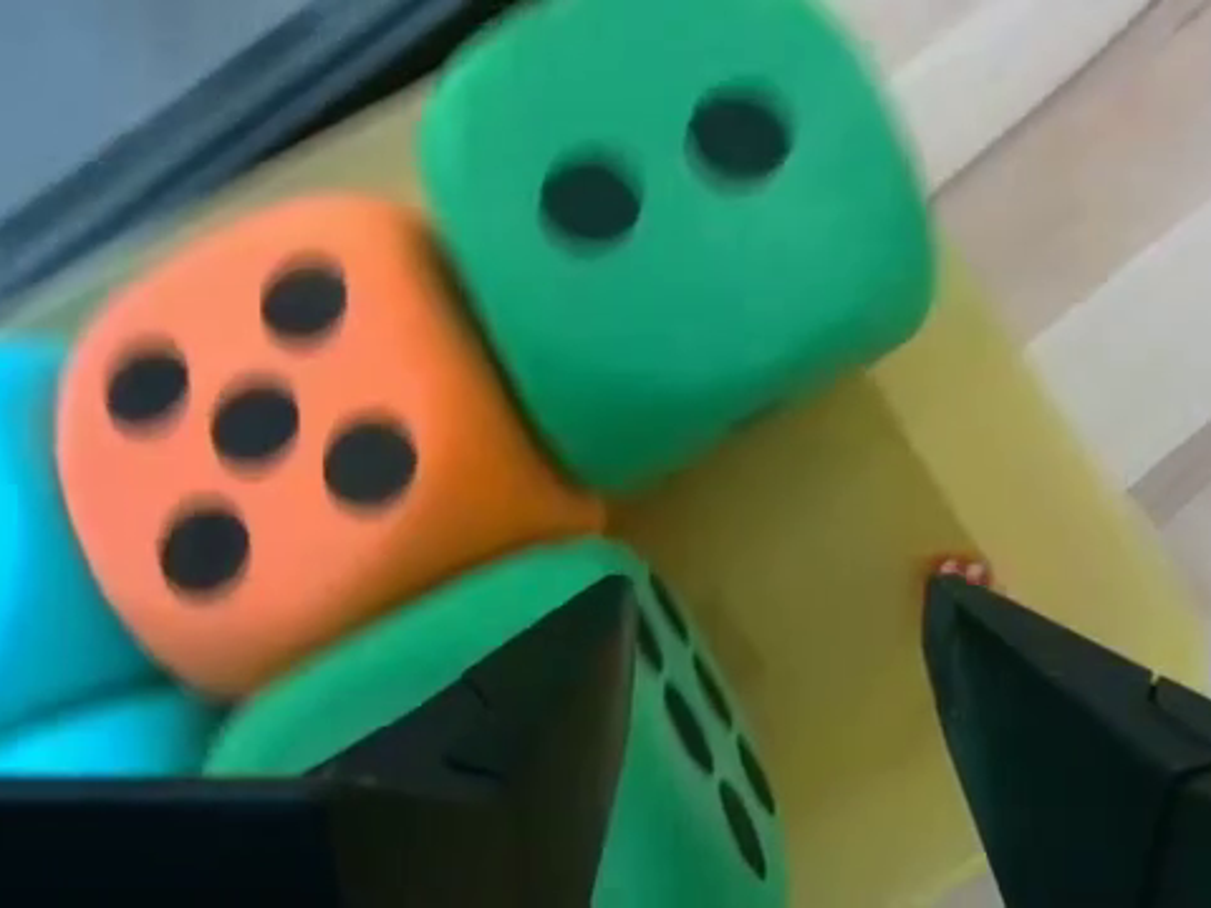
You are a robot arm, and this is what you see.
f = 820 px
After turning the image a quarter turn counterclockwise, would the green die at [672, 187] sit below or above the orange-red die at [304, 467]?
Above
Compared with panning left, does panning the camera right carry more or less chance of the orange-red die at [304, 467] blocking the middle of the view?
Less
